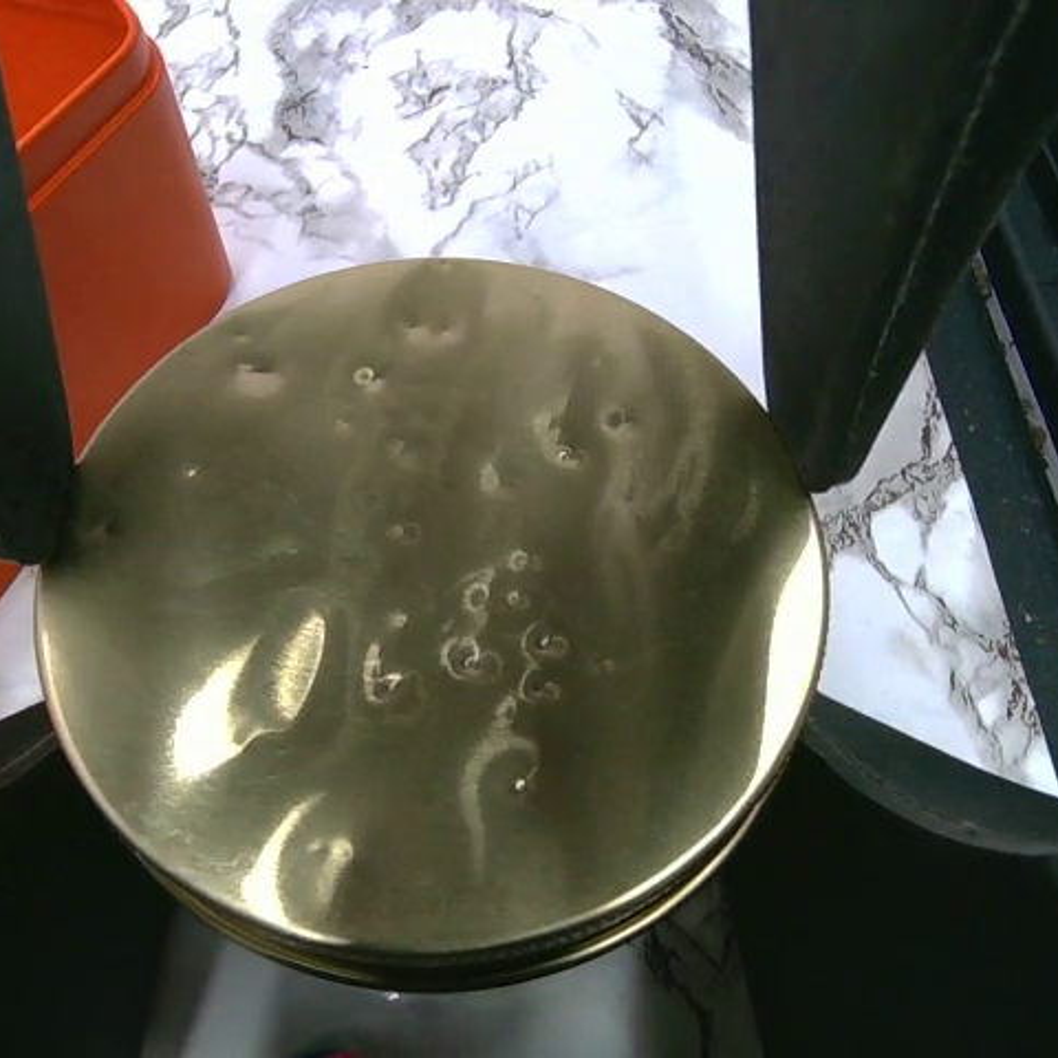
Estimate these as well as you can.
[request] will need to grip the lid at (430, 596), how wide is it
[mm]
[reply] Looks like 79 millimetres.
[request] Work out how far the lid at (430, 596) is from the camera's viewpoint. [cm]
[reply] That's 9 centimetres.
